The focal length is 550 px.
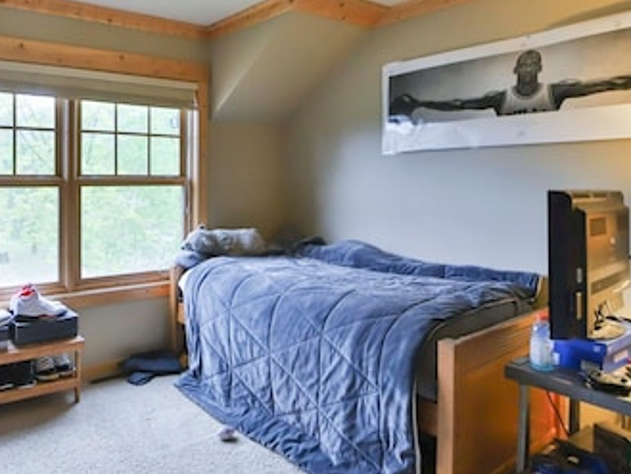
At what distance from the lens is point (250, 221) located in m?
4.18

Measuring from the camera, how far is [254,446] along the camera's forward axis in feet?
8.64

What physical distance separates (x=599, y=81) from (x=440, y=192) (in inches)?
37.5

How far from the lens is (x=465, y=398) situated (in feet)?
7.26

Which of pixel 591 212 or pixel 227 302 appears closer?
pixel 591 212

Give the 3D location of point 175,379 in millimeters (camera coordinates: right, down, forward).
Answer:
(-887, 894, 3393)

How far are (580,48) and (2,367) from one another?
133 inches

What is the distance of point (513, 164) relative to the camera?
3.20 metres

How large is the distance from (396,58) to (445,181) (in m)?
0.85

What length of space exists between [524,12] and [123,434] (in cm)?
295

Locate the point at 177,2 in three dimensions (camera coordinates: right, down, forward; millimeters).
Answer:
(-835, -1412, 3209)

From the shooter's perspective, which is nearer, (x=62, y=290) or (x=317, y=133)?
(x=62, y=290)

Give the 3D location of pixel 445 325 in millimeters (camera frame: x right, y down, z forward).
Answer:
(487, 344, 2316)

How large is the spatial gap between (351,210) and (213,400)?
1.62 meters

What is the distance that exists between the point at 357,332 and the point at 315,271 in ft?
3.09

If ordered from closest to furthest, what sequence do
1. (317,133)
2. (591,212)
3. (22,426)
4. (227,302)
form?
(591,212), (22,426), (227,302), (317,133)

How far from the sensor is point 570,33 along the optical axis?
9.67 ft

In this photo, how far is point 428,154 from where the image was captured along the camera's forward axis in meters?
3.53

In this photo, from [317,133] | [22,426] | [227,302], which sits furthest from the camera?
[317,133]

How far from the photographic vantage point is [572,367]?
7.09 ft

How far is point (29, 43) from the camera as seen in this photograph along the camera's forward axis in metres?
2.93

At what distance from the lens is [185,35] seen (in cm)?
370

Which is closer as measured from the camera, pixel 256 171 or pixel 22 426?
pixel 22 426
